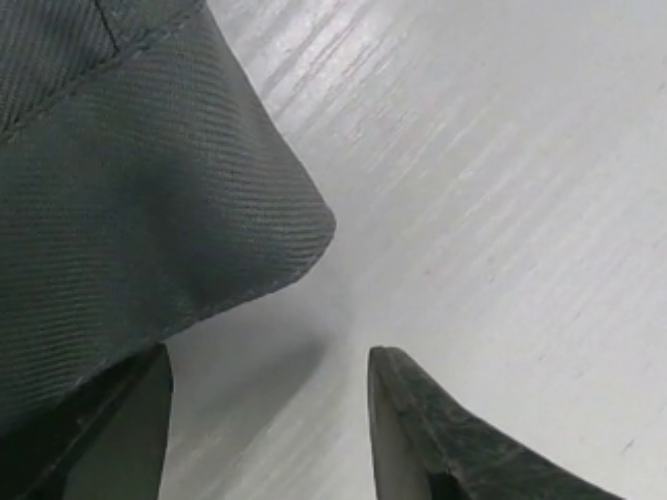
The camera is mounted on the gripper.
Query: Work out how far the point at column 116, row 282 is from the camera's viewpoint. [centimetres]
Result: 13.1 centimetres
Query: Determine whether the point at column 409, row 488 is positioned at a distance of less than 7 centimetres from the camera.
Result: no
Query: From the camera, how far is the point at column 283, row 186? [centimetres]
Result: 14.0 centimetres
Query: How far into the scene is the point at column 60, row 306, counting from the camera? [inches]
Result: 5.0 inches
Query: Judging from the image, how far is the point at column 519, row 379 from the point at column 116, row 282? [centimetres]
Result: 9.7 centimetres
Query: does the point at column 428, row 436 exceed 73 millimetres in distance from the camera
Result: yes
